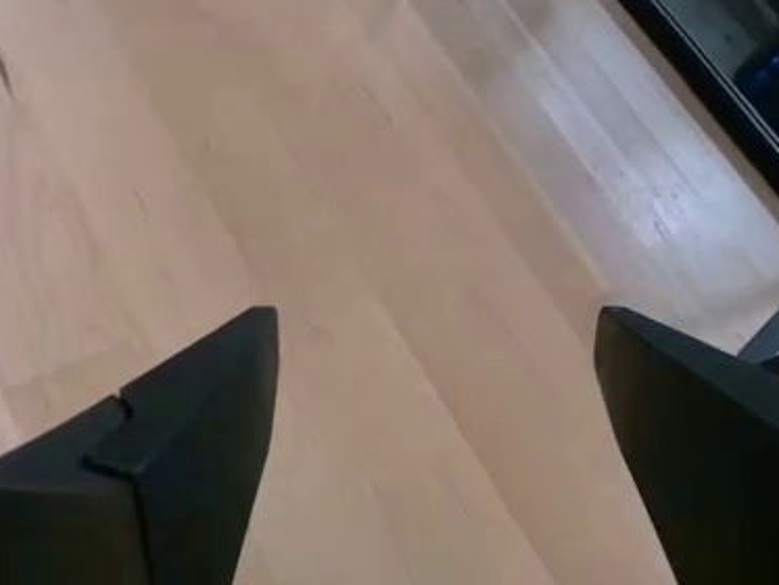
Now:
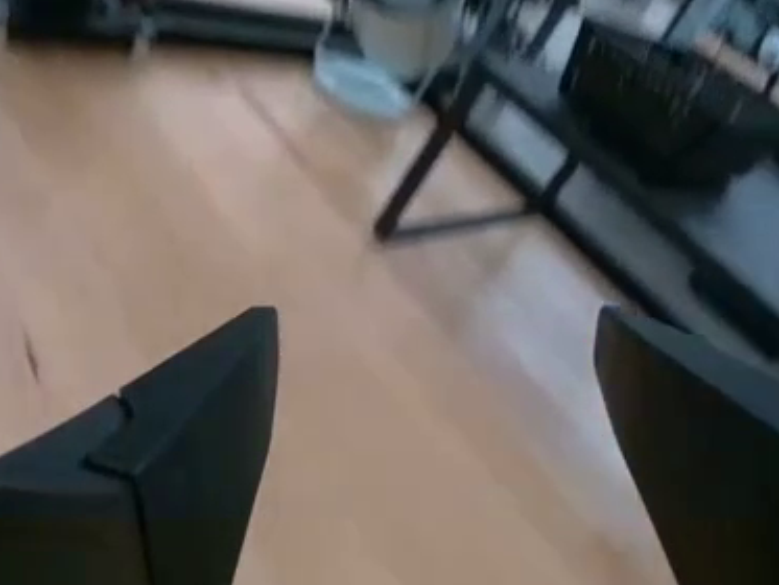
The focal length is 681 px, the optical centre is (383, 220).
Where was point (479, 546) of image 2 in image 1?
[485, 304]
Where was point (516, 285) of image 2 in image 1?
[559, 41]
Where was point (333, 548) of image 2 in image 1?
[330, 293]
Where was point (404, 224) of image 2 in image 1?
out of view
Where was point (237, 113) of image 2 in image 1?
out of view
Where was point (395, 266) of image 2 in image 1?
[423, 2]
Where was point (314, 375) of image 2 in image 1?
[322, 115]
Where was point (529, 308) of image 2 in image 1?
[570, 67]
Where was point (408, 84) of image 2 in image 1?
out of view
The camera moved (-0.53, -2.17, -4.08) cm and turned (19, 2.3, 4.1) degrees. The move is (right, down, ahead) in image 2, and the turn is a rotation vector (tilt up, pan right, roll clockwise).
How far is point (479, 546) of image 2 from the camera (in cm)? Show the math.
Same point in image 1: (485, 304)
Lens distortion: small
With the camera's turn undone = (485, 304) rotated by (-19, -2.3, -4.1) degrees = (481, 543)
Disparity in y = 543 - 546 = -3 px, too small to triangulate
Estimated depth ≈ 32.8 cm
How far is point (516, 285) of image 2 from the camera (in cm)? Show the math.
Same point in image 1: (559, 41)
Lens distortion: small
With the camera's turn undone = (559, 41) rotated by (-19, -2.3, -4.1) degrees = (520, 261)
Disparity in y = 261 - 285 = -24 px
Pixels from centre = 261 - 220 = 41 px
Depth = (focal length × move down - pixels from centre × move ahead) / disparity = (681 × (-2.17) - 41 × (-4.08)) / (-24) = (-1477.77 - (-167.28)) / (-24) = -1310.49 / (-24) = 54.6 cm
